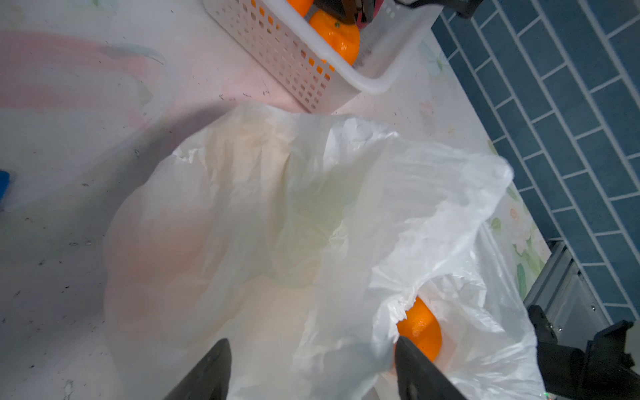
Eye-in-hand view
1. I need to line up with the white perforated basket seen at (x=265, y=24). How far sideways?
5cm to the left
2. am i left of the orange seen at (x=421, y=327)
yes
3. Tell me how much farther the gripper must advance to line up with the orange seen at (x=421, y=327).
approx. 8cm
4. Gripper-frame vertical error to the white perforated basket?
15cm up
